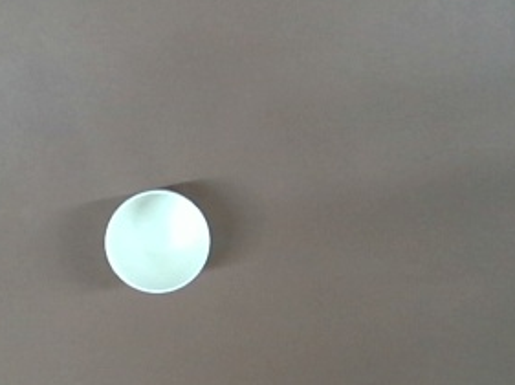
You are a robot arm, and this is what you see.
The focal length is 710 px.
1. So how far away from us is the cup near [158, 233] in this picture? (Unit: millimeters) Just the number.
567
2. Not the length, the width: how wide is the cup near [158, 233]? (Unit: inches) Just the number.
3.1
